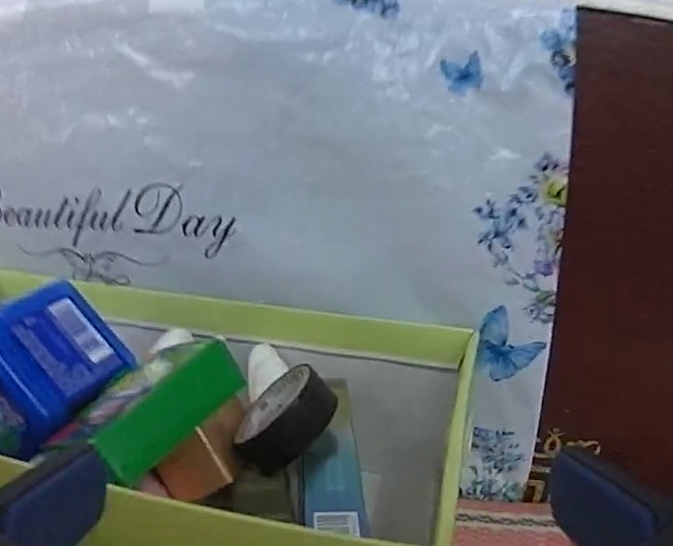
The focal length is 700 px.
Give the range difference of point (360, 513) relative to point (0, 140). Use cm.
-11.8

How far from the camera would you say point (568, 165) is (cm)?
29.8

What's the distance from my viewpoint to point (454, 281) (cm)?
32.1

